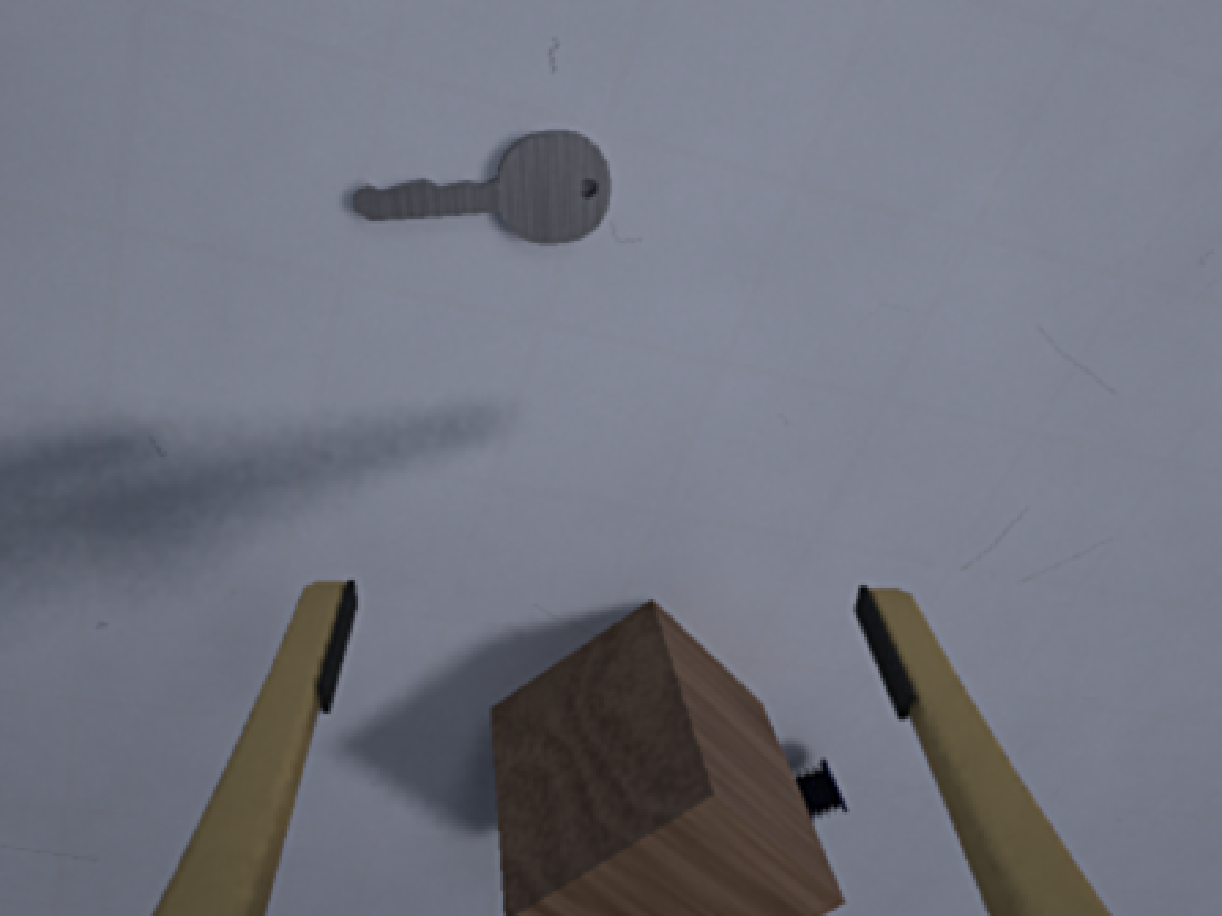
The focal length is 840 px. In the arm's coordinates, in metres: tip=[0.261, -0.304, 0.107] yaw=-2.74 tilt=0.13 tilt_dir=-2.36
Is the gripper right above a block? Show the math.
Block: pixel (652, 813)
Going straight down, the gripper lands at: (553, 382)
Error right in the image ≈ 0.016 m
Error up in the image ≈ -0.078 m
Image right, in the arm's axes = (cos(yaw), sin(yaw)) = (cos(-2.74), sin(-2.74)) = (-0.920, -0.391)
Image up, in the arm's axes = (-sin(yaw), cos(yaw)) = (0.391, -0.920)
Move = error right × image right + error up × image up = 0.016 × (-0.920, -0.391) + (-0.078) × (0.391, -0.920) = (-0.045, 0.066) m
New position = tip + move = (0.261, -0.304) + (-0.045, 0.066) = (0.216, -0.238) m
Length of the move = √((-0.045)² + 0.066²) = 0.080 m
Lined up (within 0.02 m)? 0.080 ≥ 0.02, so no
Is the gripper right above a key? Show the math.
Key: pixel (518, 190)
Going straight down, the gripper lands at: (553, 382)
Error right in the image ≈ -0.008 m
Error up in the image ≈ 0.048 m
Image right, in the arm's axes = (cos(yaw), sin(yaw)) = (cos(-2.74), sin(-2.74)) = (-0.920, -0.391)
Image up, in the arm's axes = (-sin(yaw), cos(yaw)) = (0.391, -0.920)
Move = error right × image right + error up × image up = -0.008 × (-0.920, -0.391) + 0.048 × (0.391, -0.920) = (0.026, -0.041) m
New position = tip + move = (0.261, -0.304) + (0.026, -0.041) = (0.287, -0.345) m
Length of the move = √(0.026² + (-0.041)²) = 0.049 m
Lined up (within 0.02 m)? 0.049 ≥ 0.02, so no
